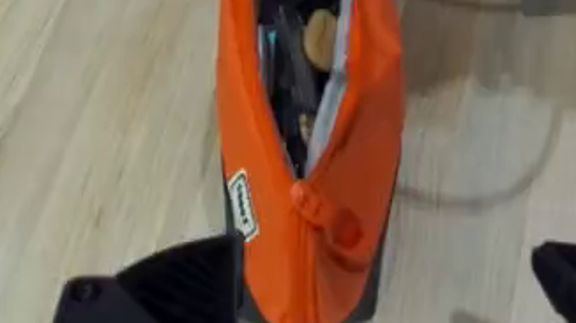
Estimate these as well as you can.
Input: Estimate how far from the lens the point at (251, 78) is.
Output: Approximately 11.7 inches.
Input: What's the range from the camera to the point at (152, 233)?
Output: Approximately 14.8 inches.
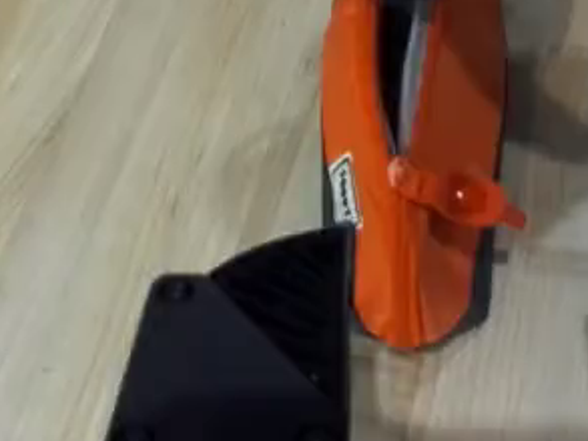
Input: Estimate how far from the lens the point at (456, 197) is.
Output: Approximately 10.8 inches.
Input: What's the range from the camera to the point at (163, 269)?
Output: Approximately 15.2 inches.
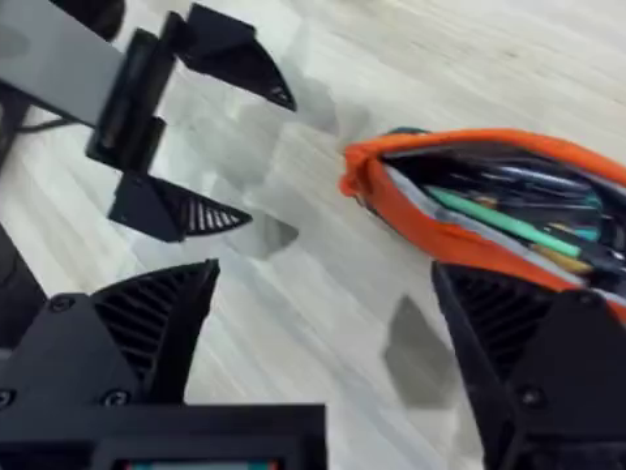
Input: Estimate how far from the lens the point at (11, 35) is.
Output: Approximately 11.0 inches.
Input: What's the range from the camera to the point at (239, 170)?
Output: Approximately 19.7 inches.
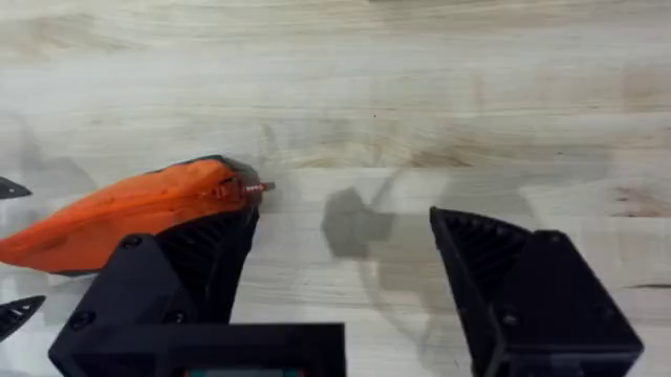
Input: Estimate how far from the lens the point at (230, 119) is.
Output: Approximately 16.0 inches.
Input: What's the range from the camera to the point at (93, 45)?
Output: Approximately 17.4 inches.
